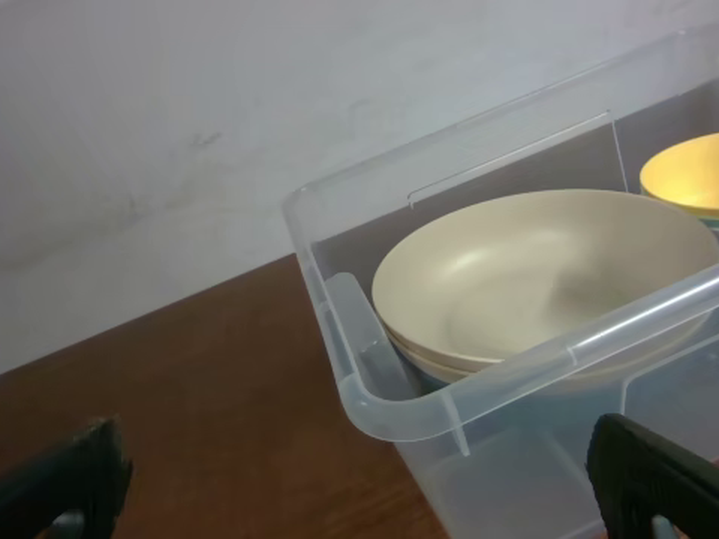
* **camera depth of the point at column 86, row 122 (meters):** 0.541
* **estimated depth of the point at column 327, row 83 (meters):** 0.567
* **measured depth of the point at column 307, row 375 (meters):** 0.409
